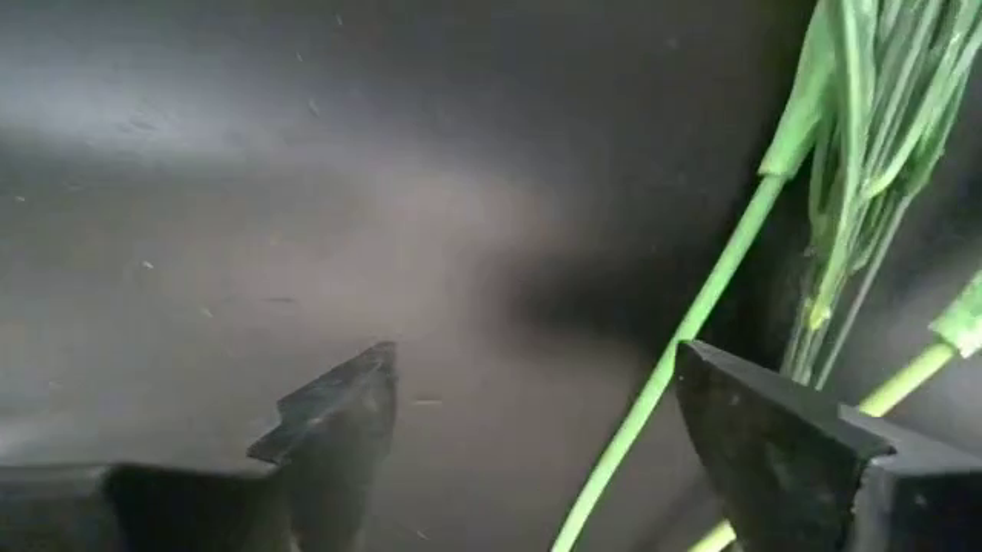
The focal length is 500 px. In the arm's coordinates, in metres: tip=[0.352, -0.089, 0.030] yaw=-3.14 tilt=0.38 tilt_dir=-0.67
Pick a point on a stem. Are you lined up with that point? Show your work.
Stem: at (769, 190)
Going straight down, the gripper lands at: (573, 330)
Gap right in the image ≈ 0.046 m
Gap up in the image ≈ 0.038 m
Image right, in the arm's axes = (cos(yaw), sin(yaw)) = (cos(-3.14), sin(-3.14)) = (-1.000, -0.002)
Image up, in the arm's axes = (-sin(yaw), cos(yaw)) = (0.002, -1.000)
Move = gap right * image right + gap up * image up = 0.046 * (-1.000, -0.002) + 0.038 * (0.002, -1.000) = (-0.046, -0.038) m
Goal = tip + move = (0.352, -0.089) + (-0.046, -0.038) = (0.306, -0.127) m
Length of the move = sqrt((-0.046)^2 + (-0.038)^2) = 0.060 m
Lined up (within 0.02 m)? 0.060 >= 0.02, so no
